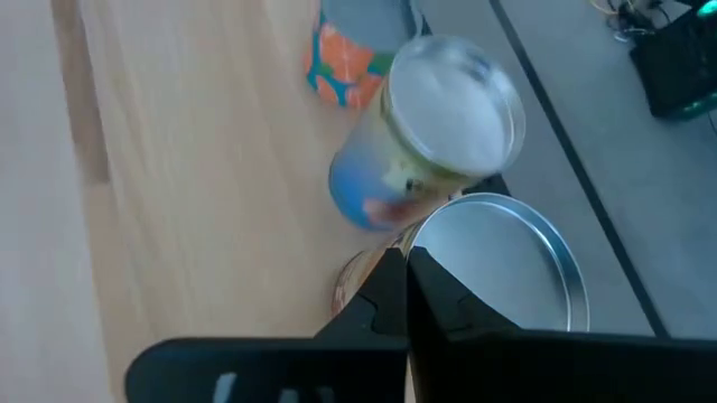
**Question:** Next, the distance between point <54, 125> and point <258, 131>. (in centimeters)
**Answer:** approximately 13.8 cm

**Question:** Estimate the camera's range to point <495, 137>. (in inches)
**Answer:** approximately 6.6 in

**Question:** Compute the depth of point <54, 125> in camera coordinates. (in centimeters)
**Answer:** approximately 24.1 cm

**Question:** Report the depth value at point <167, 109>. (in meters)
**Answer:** approximately 0.224 m

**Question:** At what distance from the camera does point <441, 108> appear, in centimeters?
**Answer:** approximately 16.5 cm

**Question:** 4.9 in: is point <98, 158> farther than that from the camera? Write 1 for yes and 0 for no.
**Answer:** 1

